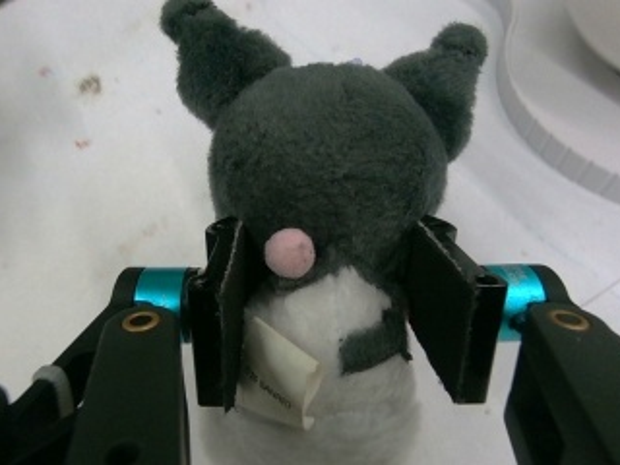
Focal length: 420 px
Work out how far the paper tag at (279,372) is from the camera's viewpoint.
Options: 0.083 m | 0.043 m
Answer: 0.083 m
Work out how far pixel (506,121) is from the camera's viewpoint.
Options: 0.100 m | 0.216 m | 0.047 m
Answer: 0.216 m
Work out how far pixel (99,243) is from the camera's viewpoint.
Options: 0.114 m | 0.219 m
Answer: 0.219 m
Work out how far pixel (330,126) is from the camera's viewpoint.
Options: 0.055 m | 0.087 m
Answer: 0.087 m
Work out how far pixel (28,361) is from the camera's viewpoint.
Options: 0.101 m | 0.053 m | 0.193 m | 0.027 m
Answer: 0.193 m
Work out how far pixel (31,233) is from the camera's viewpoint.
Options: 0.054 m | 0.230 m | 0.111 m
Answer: 0.230 m
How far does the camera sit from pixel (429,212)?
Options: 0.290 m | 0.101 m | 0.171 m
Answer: 0.101 m
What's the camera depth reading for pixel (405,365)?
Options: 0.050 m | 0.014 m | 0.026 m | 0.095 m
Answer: 0.095 m
